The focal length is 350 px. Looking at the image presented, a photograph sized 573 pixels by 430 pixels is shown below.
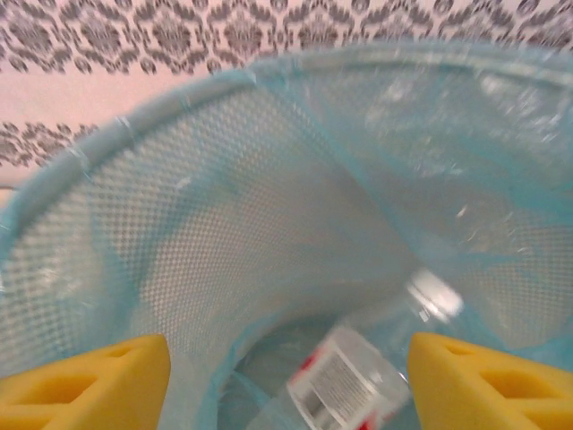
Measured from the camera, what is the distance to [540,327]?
0.186m

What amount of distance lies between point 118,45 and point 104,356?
297 mm

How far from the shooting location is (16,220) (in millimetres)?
93

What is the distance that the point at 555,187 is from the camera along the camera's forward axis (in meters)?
0.151

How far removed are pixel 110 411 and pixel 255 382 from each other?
26.7 centimetres

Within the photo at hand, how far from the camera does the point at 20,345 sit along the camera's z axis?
94 millimetres

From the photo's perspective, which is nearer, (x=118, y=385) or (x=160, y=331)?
(x=118, y=385)

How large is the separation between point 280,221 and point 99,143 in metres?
0.096

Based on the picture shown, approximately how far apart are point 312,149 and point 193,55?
201 millimetres

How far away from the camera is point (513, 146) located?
149 mm

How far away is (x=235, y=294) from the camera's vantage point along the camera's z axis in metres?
0.208

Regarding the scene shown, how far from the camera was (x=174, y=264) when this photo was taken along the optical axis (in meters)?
0.151

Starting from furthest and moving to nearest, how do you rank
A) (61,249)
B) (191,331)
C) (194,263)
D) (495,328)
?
(495,328) → (191,331) → (194,263) → (61,249)

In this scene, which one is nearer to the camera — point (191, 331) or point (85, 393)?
point (85, 393)

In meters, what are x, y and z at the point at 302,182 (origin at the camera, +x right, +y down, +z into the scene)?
(0.007, -0.017, 0.168)

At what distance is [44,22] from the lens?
0.920 feet

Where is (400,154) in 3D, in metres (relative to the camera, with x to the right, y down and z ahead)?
(0.054, -0.030, 0.166)
